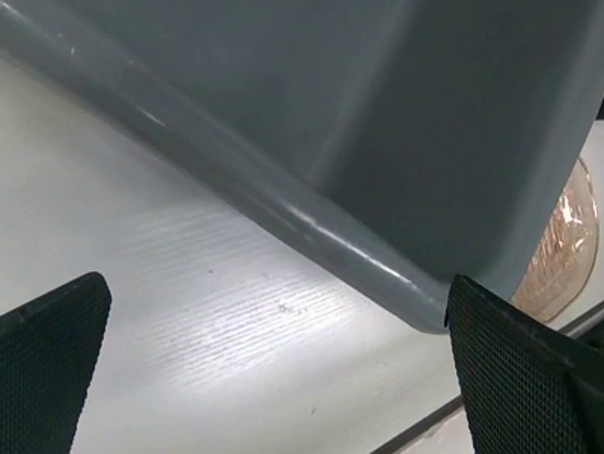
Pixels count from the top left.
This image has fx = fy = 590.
Prompt: Given 4.5 in, is the white worktop near [42, 228] nearer the camera than that?
Response: no

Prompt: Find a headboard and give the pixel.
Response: No headboard in view, so I can't say.

Prompt: Is it the spot at pixel [500, 427] or the spot at pixel [378, 79] that's farther from the camera? Tell me briefly.
Response: The spot at pixel [378, 79], it's more distant.

